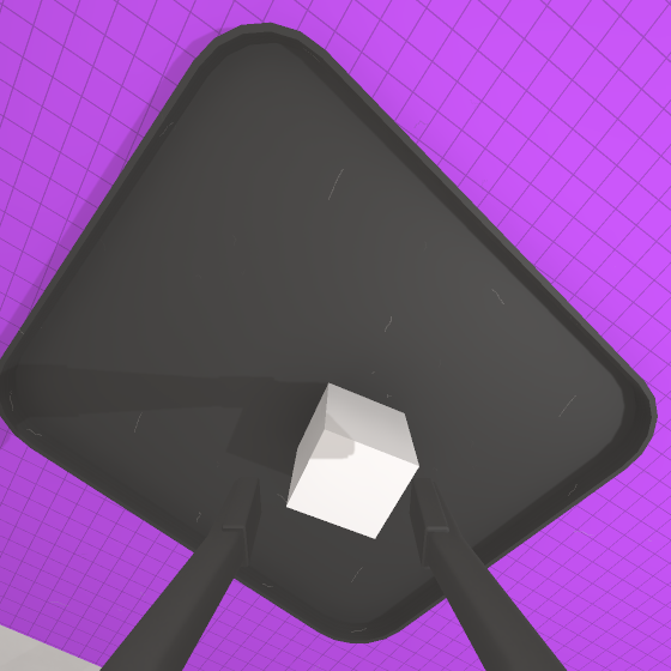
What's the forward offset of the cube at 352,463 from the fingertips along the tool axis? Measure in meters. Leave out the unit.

0.030

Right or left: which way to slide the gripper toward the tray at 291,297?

left

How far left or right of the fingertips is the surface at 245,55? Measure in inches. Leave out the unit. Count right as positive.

-1.4

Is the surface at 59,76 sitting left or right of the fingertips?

left

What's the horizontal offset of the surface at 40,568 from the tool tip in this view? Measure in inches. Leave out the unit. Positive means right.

-7.1

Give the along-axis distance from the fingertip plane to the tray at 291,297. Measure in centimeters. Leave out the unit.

7.1

